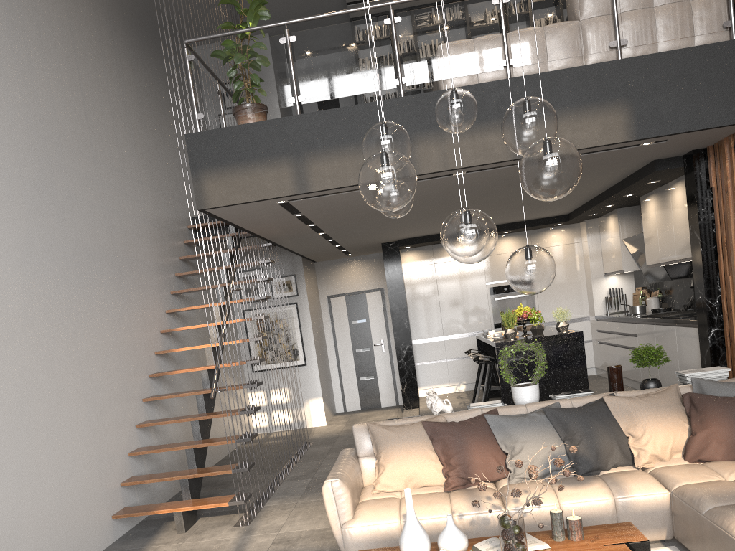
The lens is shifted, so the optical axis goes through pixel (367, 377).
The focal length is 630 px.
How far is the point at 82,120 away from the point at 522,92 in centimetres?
396

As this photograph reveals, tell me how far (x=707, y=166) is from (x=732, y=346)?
5.21 ft

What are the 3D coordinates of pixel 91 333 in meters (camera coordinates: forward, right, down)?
(5.48, -2.41, -0.38)

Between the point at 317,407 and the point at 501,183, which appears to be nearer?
the point at 501,183

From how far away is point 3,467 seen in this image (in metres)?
4.15

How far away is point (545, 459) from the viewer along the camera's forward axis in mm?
4213

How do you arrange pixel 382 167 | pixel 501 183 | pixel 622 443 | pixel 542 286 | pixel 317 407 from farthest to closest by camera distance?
pixel 317 407 → pixel 501 183 → pixel 622 443 → pixel 542 286 → pixel 382 167

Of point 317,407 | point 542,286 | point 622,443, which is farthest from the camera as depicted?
point 317,407

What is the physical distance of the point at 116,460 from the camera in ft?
18.4

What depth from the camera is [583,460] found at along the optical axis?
4.15 meters

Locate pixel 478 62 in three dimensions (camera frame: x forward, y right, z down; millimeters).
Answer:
(4851, 856, -2438)

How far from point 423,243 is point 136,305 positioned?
4406mm

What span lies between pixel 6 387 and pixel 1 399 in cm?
10

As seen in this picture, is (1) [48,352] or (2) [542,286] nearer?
(2) [542,286]

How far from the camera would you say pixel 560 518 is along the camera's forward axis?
3.17 meters

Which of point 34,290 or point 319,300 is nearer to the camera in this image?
point 34,290

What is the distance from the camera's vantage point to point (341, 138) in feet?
16.1

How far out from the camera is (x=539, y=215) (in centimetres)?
864

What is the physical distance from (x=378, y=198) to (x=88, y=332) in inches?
153

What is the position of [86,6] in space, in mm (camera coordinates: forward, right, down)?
(6189, -2768, -3656)

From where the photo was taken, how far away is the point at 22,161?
189 inches

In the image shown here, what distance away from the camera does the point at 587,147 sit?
478cm

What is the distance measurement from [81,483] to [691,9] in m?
5.94
